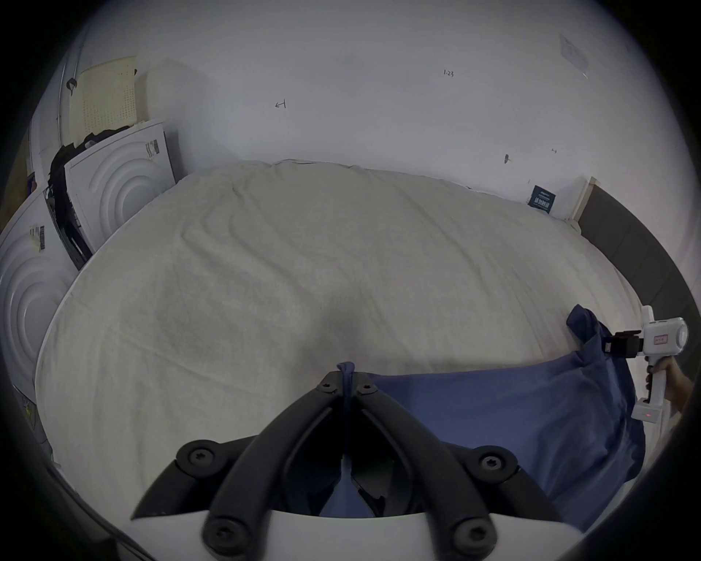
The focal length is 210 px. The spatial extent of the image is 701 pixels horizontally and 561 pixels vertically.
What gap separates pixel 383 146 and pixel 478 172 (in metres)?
0.433

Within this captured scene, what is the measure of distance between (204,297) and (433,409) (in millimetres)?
303

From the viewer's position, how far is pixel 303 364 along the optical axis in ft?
0.634

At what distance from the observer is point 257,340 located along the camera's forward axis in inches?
8.11

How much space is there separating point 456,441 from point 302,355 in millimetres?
178

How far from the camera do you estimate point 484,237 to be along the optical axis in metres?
0.406

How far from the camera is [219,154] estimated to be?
759 mm

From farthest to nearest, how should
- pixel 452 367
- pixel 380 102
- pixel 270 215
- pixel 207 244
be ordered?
pixel 380 102
pixel 270 215
pixel 207 244
pixel 452 367

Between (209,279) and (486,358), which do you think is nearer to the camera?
(486,358)

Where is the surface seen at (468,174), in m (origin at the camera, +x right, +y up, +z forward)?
(0.514, 0.469, 0.736)

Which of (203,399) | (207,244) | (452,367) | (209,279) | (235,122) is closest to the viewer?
(203,399)

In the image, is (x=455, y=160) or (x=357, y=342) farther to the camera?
(x=455, y=160)

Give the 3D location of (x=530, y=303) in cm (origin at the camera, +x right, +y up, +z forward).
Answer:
(31.2, -3.8, 27.2)

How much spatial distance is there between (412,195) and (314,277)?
1.357 feet

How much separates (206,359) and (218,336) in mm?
31

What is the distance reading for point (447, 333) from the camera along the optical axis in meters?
0.229

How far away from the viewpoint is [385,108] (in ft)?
1.988

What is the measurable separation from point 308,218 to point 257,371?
11.60 inches

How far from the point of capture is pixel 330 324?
0.746 feet

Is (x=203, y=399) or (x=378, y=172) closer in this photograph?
(x=203, y=399)

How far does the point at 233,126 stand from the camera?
66.9 centimetres

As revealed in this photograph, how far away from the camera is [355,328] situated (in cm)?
22.6

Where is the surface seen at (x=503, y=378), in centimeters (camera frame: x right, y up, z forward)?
(17.7, -11.3, 18.1)
